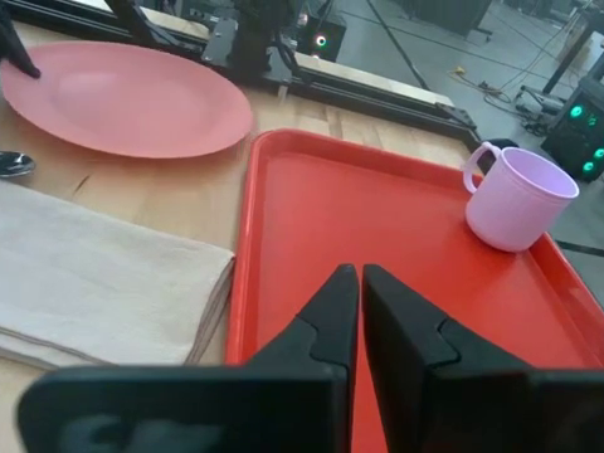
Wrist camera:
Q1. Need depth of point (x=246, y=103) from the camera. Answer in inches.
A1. Approximately 19 in.

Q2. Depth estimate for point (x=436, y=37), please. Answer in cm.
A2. Around 470 cm.

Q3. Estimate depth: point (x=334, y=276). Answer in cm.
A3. Depth: 10 cm.

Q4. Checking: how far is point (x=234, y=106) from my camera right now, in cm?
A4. Around 49 cm.

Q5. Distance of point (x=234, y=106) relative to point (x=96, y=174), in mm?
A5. 192 mm or so.

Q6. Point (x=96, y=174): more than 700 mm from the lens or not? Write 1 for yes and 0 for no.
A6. 0

